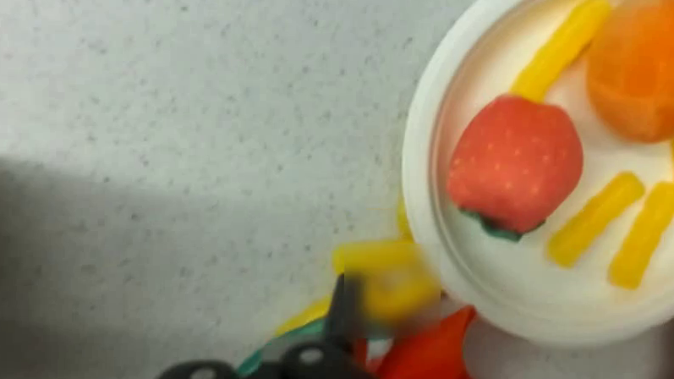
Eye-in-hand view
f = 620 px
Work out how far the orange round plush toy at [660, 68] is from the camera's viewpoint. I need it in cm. 22 cm, roughly.
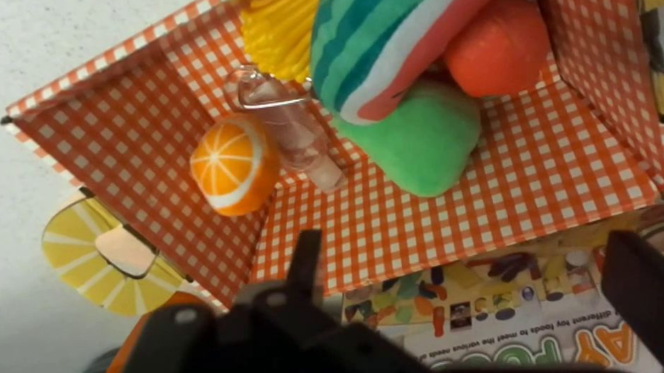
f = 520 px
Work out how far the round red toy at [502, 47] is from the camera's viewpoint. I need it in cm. 24 cm, roughly.
